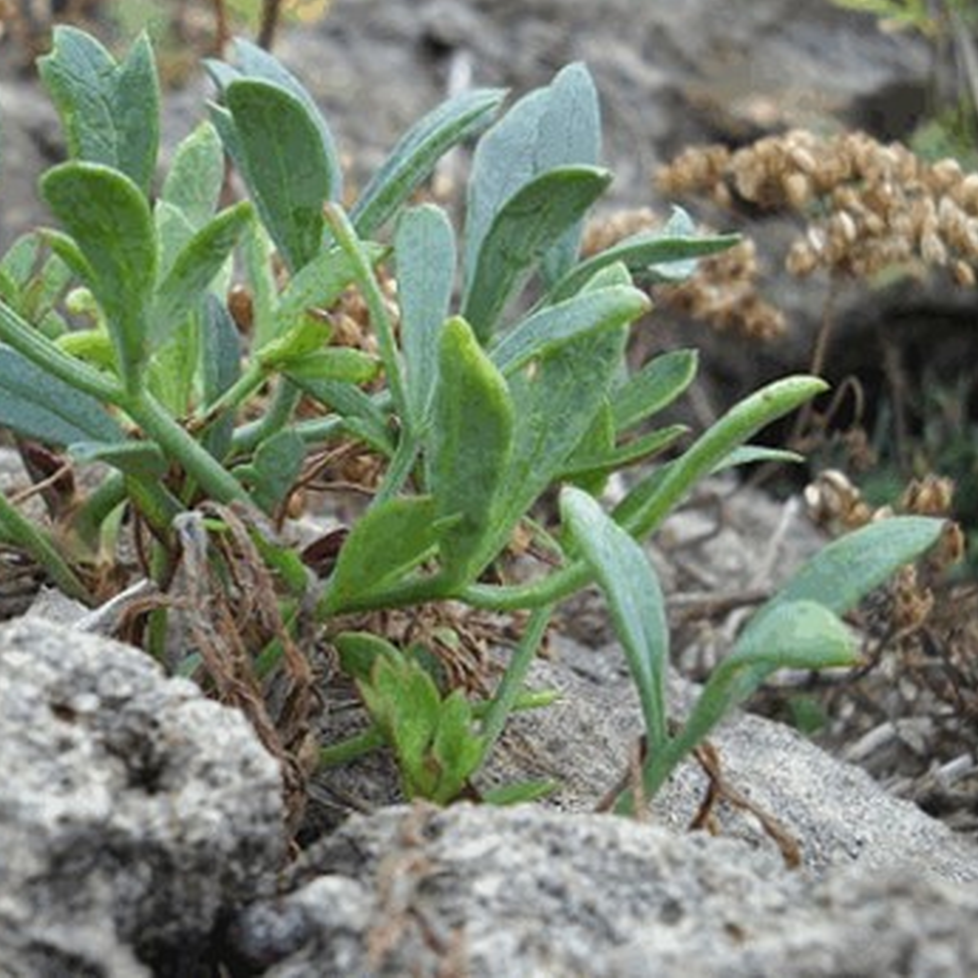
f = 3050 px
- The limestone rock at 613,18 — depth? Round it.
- Roughly 30in.
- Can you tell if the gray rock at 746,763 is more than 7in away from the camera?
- yes
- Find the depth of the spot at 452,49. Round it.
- Its depth is about 29in.
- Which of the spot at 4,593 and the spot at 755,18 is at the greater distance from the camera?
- The spot at 755,18 is further.
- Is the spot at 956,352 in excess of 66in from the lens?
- no
